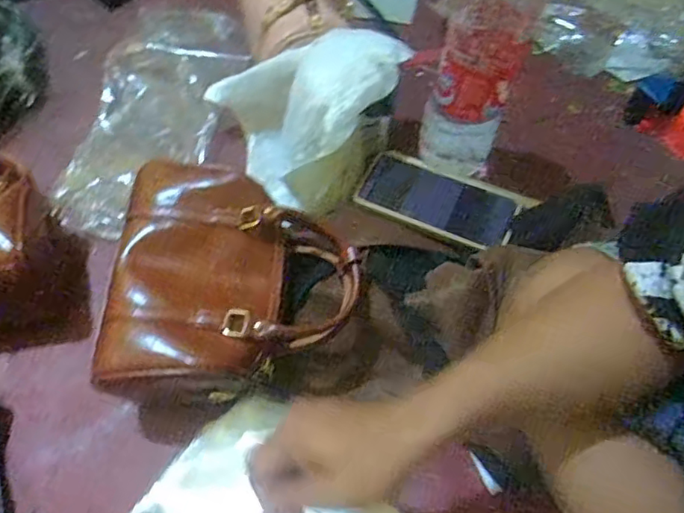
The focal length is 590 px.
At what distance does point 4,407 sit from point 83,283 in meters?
0.157

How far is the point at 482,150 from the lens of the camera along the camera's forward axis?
2.385 ft

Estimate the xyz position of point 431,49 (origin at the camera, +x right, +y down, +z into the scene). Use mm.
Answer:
(137, -318, 903)

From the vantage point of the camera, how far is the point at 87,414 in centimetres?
61.0

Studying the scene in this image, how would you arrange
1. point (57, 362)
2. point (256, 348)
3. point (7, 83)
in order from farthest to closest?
1. point (7, 83)
2. point (57, 362)
3. point (256, 348)

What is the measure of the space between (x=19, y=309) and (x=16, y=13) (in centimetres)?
44.2

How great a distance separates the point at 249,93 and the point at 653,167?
54.3 centimetres

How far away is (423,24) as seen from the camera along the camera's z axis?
0.916m

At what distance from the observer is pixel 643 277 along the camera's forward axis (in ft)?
1.214

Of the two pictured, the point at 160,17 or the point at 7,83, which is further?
the point at 160,17

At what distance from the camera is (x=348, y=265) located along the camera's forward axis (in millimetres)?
570

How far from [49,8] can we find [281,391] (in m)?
0.668

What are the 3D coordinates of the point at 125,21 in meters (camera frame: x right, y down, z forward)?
(-0.316, -0.343, 0.859)

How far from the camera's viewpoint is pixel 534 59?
0.875 meters

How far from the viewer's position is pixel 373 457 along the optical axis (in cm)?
35.8

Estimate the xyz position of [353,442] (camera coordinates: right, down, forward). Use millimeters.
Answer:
(7, 113, 358)

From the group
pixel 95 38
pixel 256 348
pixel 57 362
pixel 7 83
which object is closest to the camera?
pixel 256 348

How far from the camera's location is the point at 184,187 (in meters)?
0.570

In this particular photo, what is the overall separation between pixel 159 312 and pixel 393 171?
0.975 ft

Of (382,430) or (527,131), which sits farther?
(527,131)

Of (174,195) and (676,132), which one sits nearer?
(174,195)

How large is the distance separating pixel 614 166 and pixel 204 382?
61.9 centimetres

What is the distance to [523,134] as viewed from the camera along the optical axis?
0.812 metres
